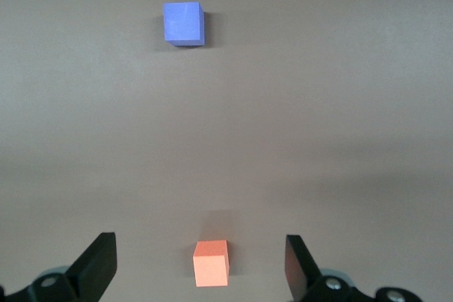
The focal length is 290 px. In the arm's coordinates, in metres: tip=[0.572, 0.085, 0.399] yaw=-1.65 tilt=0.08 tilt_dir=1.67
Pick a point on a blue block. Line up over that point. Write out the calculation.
Blue block: pixel (183, 17)
Where the gripper would land: (230, 139)
Error right in the image ≈ -0.072 m
Error up in the image ≈ 0.211 m
Image right, in the arm's axes = (cos(yaw), sin(yaw)) = (cos(-1.65), sin(-1.65)) = (-0.079, -0.997)
Image up, in the arm's axes = (-sin(yaw), cos(yaw)) = (0.997, -0.079)
Move = error right × image right + error up × image up = -0.072 × (-0.079, -0.997) + 0.211 × (0.997, -0.079) = (0.216, 0.055) m
Goal = tip + move = (0.572, 0.085) + (0.216, 0.055) = (0.788, 0.140) m
Distance to move = √(0.216² + 0.055²) = 0.223 m
Already lined up (within 0.02 m)? 0.223 ≥ 0.02, so no
